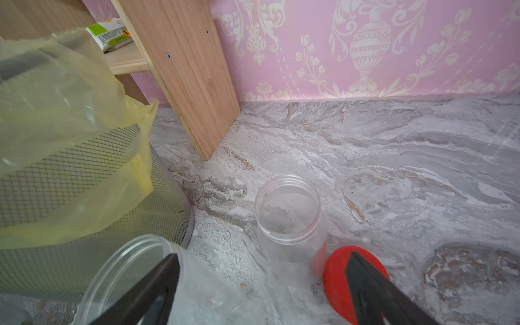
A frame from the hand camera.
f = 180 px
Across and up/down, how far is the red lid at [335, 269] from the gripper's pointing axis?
85mm to the right, 112mm down

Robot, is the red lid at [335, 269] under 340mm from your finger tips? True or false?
true

